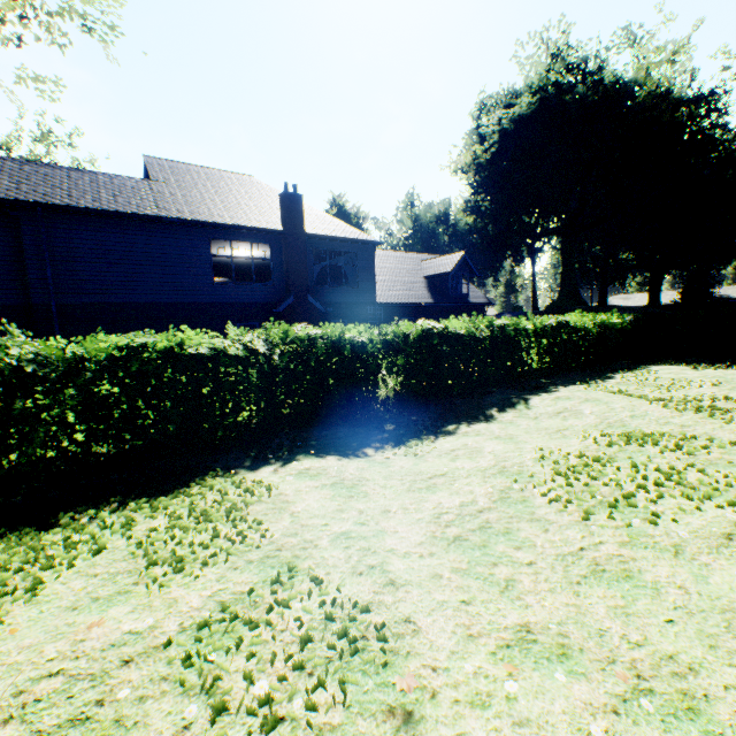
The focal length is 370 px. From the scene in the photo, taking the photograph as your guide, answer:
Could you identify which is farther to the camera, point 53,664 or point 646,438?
point 646,438

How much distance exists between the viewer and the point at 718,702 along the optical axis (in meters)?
2.37

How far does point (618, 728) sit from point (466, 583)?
1470 mm

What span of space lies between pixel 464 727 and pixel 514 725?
300 millimetres

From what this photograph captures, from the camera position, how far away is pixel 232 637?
2852 millimetres

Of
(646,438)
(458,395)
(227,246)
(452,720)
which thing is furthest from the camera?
(227,246)

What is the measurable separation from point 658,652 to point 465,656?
4.85ft

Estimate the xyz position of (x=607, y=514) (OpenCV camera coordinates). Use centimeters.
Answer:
(302, 185, 463)

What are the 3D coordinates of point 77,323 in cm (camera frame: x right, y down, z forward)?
(-1095, -167, 1388)

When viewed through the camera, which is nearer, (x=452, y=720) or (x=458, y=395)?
(x=452, y=720)

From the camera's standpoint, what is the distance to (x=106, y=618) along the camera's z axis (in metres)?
3.13

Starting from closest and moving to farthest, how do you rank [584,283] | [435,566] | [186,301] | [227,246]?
1. [435,566]
2. [186,301]
3. [227,246]
4. [584,283]

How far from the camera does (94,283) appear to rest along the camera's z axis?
14.1 metres

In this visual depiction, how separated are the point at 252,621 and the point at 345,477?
9.84 feet

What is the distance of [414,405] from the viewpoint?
10.6 meters

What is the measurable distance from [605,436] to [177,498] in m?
8.12

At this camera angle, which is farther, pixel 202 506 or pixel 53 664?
pixel 202 506

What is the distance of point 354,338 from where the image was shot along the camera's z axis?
29.3ft

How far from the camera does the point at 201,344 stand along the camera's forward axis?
7.40m

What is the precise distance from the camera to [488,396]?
1124 cm

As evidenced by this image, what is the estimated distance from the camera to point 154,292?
1523 cm

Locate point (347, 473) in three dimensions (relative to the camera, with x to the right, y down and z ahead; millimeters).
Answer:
(-336, 1757, 6145)

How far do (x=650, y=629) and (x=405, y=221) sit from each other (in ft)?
251
